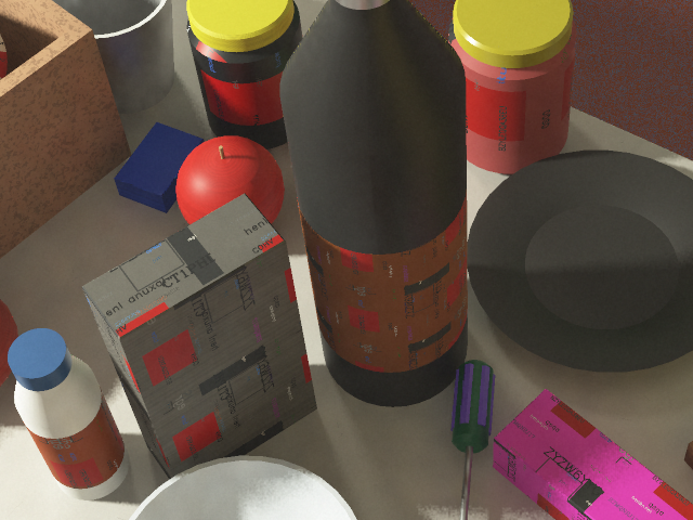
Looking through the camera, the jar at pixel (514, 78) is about 831mm away.
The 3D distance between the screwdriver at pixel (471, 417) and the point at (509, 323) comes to 72mm.
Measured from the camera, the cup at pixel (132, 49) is 907mm away.
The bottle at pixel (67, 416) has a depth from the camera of 725mm.
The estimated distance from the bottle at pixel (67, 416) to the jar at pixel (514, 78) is 329mm.
